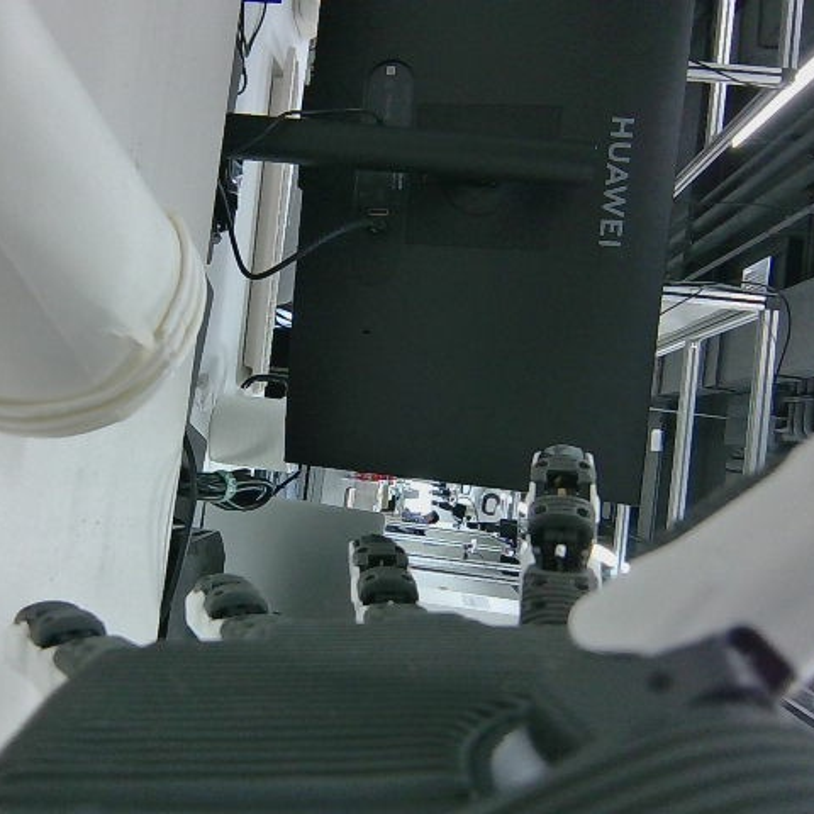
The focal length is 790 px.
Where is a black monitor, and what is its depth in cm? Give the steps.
Location: (472, 338)
Opposite edges: (303, 212), (664, 252)
Span in the image = √((664 − 303)² + (252 − 212)²) = 363 px
True span ≈ 30.9 cm
Depth = focal length × true span ÷ span in the image = 790 × 30.9 ÷ 363 = 67.2 cm
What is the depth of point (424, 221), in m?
0.68
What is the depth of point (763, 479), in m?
0.10
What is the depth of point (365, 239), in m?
0.70
